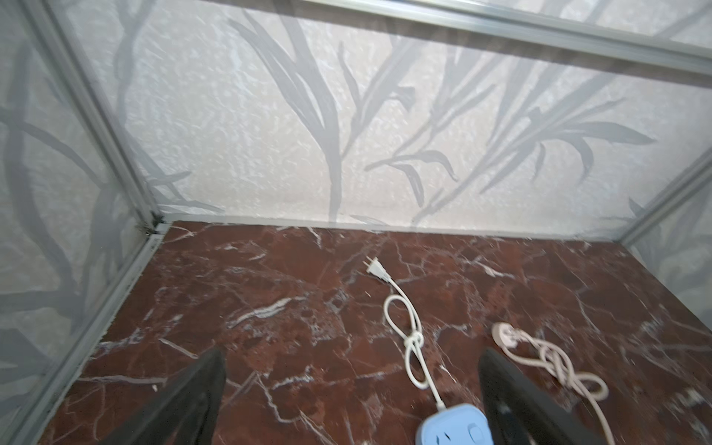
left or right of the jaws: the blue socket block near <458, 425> right
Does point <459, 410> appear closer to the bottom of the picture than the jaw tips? yes
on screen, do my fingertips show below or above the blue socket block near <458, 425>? above
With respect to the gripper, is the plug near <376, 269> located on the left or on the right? right
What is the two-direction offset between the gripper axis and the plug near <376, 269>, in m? right: 0.048 meters, down: 0.204 meters
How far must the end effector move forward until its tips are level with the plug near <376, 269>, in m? 0.329 meters
